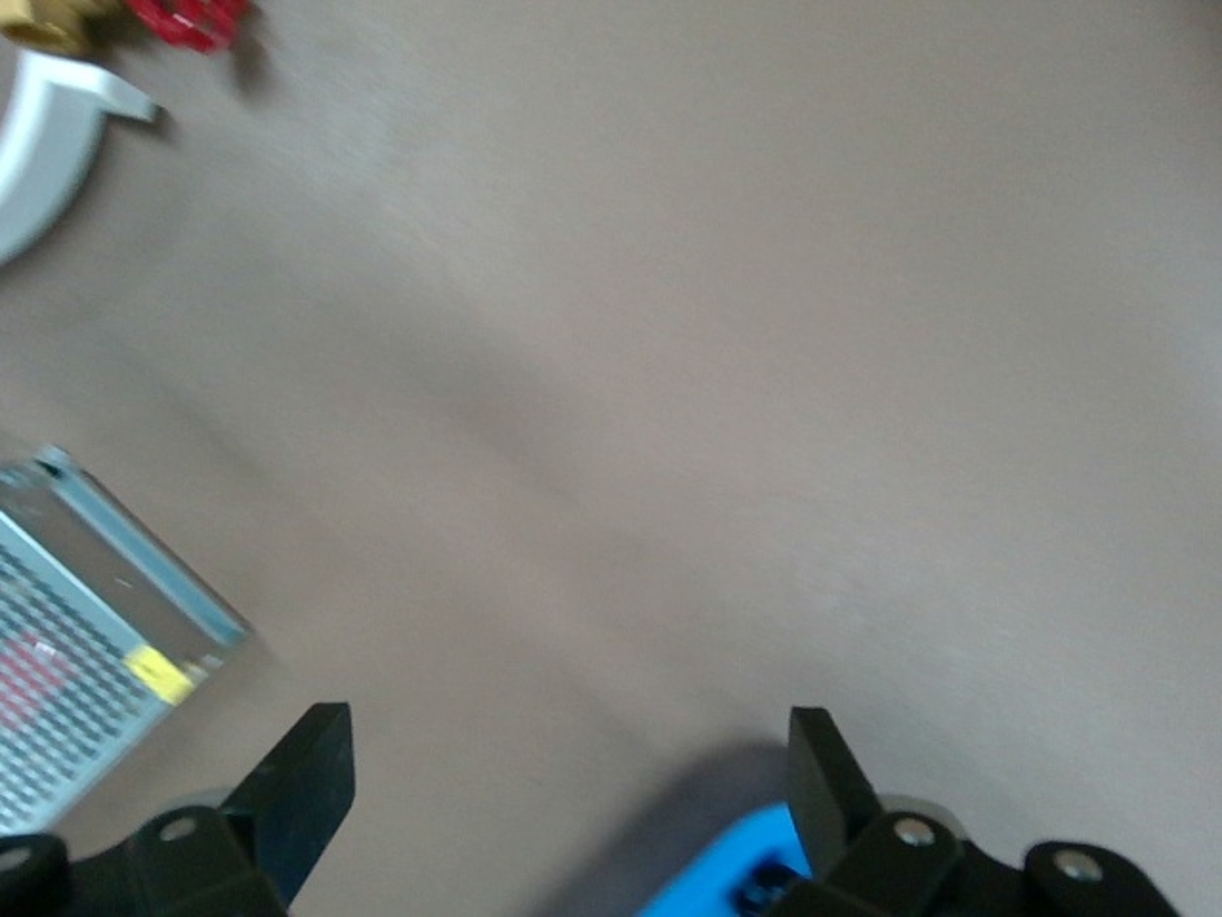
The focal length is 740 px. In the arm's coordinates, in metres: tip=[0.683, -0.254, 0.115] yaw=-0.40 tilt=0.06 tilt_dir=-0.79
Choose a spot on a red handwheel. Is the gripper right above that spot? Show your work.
Red handwheel: at (210, 37)
Spot straight below the gripper: (573, 594)
Offset right in the image ≈ -0.111 m
Offset up in the image ≈ 0.192 m
Image right, in the arm's axes = (cos(yaw), sin(yaw)) = (cos(-0.40), sin(-0.40)) = (0.921, -0.389)
Image up, in the arm's axes = (-sin(yaw), cos(yaw)) = (0.389, 0.921)
Move = offset right · image right + offset up · image up = -0.111 · (0.921, -0.389) + 0.192 · (0.389, 0.921) = (-0.028, 0.220) m
Target = tip + move = (0.683, -0.254) + (-0.028, 0.220) = (0.655, -0.034) m
Distance to move = √((-0.028)² + 0.220²) = 0.222 m
Lined up (within 0.02 m)? 0.222 ≥ 0.02, so no
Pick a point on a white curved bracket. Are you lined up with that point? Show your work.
White curved bracket: at (62, 104)
Spot straight below the gripper: (573, 594)
Offset right in the image ≈ -0.161 m
Offset up in the image ≈ 0.172 m
Image right, in the arm's axes = (cos(yaw), sin(yaw)) = (cos(-0.40), sin(-0.40)) = (0.921, -0.389)
Image up, in the arm's axes = (-sin(yaw), cos(yaw)) = (0.389, 0.921)
Move = offset right · image right + offset up · image up = -0.161 · (0.921, -0.389) + 0.172 · (0.389, 0.921) = (-0.081, 0.221) m
Target = tip + move = (0.683, -0.254) + (-0.081, 0.221) = (0.602, -0.033) m
Distance to move = √((-0.081)² + 0.221²) = 0.235 m
Lined up (within 0.02 m)? 0.235 ≥ 0.02, so no
